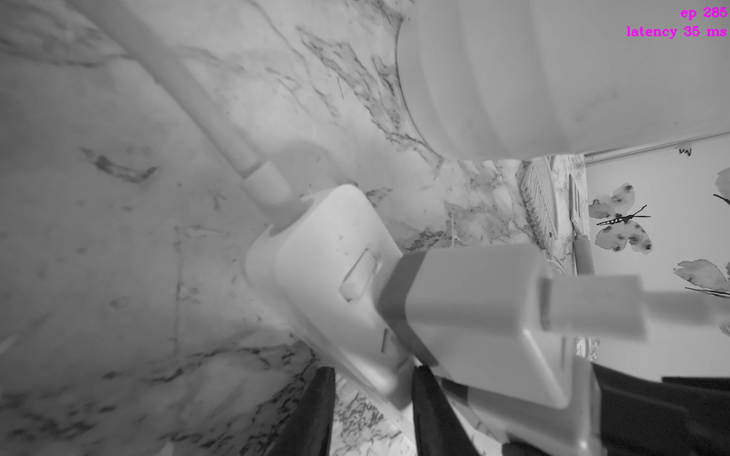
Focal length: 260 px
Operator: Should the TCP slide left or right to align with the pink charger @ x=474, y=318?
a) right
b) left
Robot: a
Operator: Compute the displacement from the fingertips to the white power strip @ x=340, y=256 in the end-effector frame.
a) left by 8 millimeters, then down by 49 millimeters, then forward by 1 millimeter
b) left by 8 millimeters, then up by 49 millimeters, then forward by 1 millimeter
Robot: b
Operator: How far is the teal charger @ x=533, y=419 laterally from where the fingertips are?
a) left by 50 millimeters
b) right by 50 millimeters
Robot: b
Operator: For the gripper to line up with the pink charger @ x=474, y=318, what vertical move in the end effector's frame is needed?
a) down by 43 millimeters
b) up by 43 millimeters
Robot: b
